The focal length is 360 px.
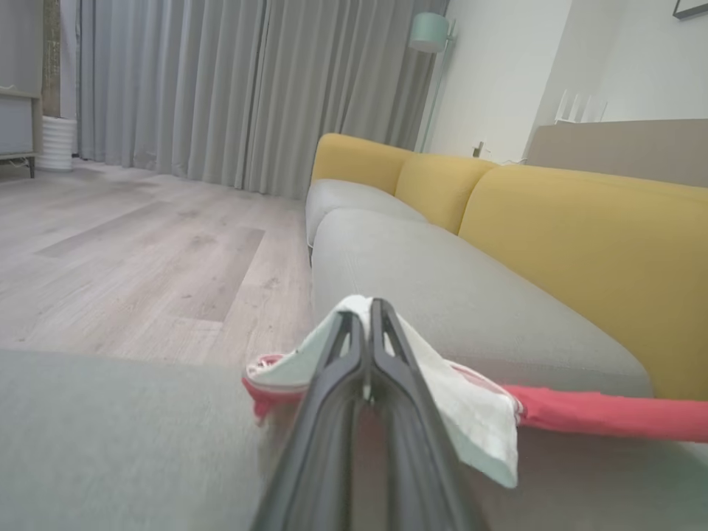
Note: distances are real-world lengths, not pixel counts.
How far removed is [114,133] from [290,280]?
2.802 m

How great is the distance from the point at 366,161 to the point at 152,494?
2673mm

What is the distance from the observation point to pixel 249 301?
1280 millimetres

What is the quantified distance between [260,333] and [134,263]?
0.658 meters

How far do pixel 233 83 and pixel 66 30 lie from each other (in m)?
1.320

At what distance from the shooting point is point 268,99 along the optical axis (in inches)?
129.81

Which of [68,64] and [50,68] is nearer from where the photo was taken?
[50,68]

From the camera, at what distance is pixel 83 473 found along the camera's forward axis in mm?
195

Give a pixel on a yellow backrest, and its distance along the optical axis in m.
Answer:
(629, 258), 0.755 m

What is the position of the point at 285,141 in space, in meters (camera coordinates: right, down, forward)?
(-0.643, -1.160, 3.424)

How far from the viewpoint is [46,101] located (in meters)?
2.468

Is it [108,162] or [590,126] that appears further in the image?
[108,162]

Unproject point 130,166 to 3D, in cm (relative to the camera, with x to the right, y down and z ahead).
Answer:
(-204.4, -90.9, 334.4)

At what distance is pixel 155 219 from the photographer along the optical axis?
1.972 meters

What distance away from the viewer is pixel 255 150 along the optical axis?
3.420m

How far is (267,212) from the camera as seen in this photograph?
2791 millimetres

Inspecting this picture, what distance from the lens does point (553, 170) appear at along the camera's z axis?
1.164 meters

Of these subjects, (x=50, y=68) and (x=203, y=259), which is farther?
(x=50, y=68)
